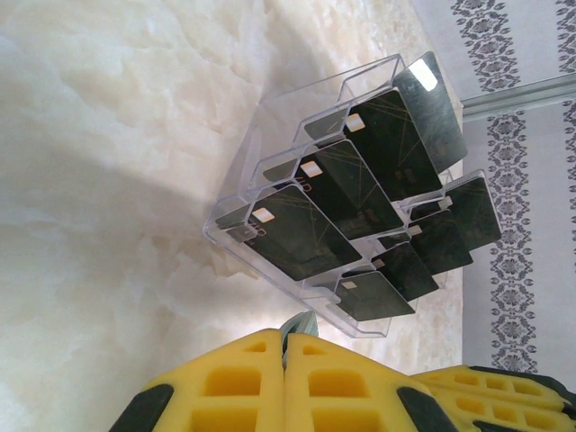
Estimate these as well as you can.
**Question:** How far left or right should I steer the arm to line up with the cards?
**Answer:** 0.7cm right.

**Question:** How far left or right should I steer the arm to line up with the tray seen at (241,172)?
**Answer:** 2.5cm left.

**Question:** If the gripper moves 16cm in the direction it points, is it still short of the tray, or not?
**Answer:** Nope.

